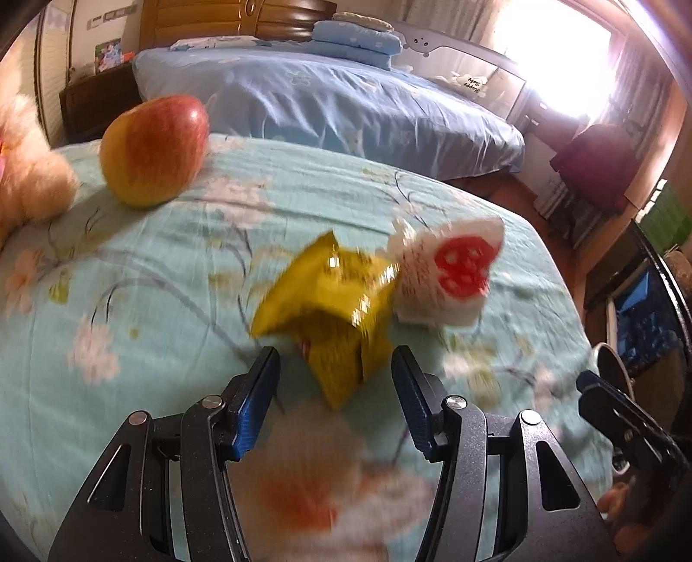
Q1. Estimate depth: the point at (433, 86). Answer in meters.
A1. 1.256 meters

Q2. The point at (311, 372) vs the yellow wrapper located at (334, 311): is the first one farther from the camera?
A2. yes

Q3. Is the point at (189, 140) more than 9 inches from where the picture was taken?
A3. no

